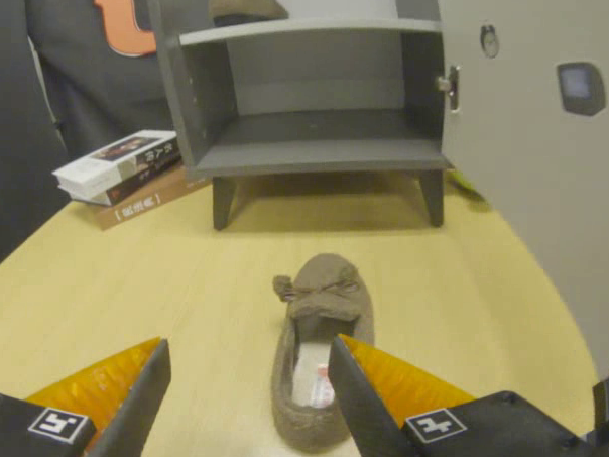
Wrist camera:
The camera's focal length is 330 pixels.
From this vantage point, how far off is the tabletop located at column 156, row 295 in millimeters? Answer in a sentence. The tabletop located at column 156, row 295 lies at roughly 392 mm from the camera.
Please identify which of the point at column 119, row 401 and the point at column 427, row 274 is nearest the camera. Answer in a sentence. Checking the point at column 119, row 401 against the point at column 427, row 274, the one with less depth is the point at column 119, row 401.
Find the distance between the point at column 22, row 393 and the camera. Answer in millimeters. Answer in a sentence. The distance between the lens and the point at column 22, row 393 is 210 mm.
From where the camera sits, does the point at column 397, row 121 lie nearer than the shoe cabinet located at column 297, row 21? no
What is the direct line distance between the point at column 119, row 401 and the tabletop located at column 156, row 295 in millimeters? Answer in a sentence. The tabletop located at column 156, row 295 lies at a distance from the point at column 119, row 401 of about 337 mm.
